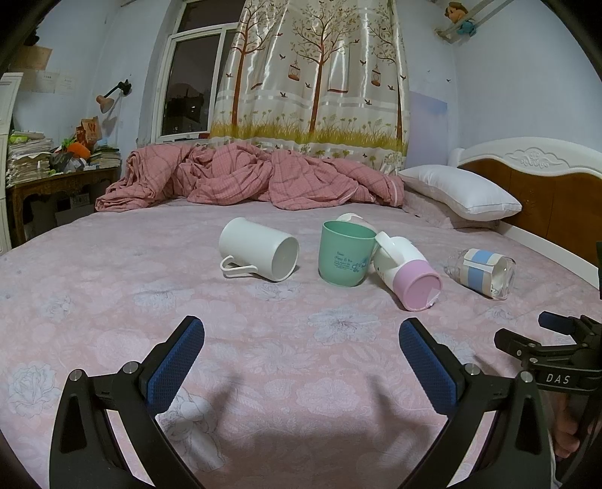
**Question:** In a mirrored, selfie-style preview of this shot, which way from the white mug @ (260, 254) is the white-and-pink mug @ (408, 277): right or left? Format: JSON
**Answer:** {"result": "left"}

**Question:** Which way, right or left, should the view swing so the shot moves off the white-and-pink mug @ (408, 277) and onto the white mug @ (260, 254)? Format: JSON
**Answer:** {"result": "left"}

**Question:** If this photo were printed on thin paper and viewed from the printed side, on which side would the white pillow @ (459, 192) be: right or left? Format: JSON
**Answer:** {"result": "right"}

